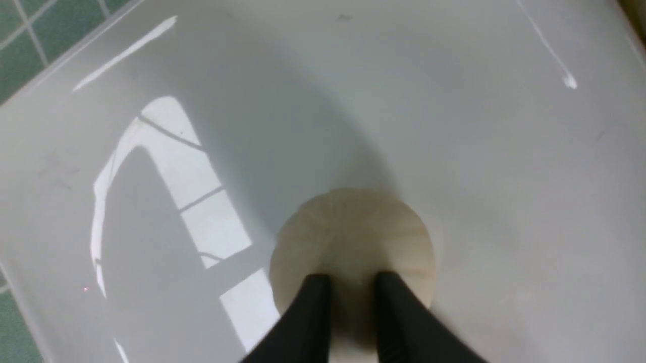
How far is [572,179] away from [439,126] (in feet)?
0.14

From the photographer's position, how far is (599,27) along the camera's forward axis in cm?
13.4

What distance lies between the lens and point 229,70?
177 mm

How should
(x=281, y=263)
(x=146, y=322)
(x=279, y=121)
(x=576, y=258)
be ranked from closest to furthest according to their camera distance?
(x=281, y=263), (x=576, y=258), (x=279, y=121), (x=146, y=322)

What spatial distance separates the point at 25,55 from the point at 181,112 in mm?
90

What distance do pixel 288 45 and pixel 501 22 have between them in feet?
0.24

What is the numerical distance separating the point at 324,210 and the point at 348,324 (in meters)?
0.03

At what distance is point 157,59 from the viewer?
18.2cm

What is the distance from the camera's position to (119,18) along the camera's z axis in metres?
0.18

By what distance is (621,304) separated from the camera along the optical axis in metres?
0.14

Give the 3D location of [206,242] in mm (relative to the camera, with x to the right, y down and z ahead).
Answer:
(-52, 22, 187)

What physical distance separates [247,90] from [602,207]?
0.13 metres

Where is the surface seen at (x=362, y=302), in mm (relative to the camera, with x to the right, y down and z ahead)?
(7, 28, 114)

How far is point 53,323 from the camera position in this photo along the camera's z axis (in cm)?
20.8

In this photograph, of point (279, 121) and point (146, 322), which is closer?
point (279, 121)

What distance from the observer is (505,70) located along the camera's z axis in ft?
0.48

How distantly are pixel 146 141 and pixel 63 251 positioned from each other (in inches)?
2.63

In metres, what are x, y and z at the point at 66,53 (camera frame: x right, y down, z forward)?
(-0.107, -0.055, 0.184)

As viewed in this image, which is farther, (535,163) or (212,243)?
(212,243)

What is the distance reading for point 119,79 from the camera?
0.19 meters

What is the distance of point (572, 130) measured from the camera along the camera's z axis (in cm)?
14.1

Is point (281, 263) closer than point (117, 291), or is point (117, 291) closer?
point (281, 263)

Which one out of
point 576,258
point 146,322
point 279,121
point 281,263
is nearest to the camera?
point 281,263
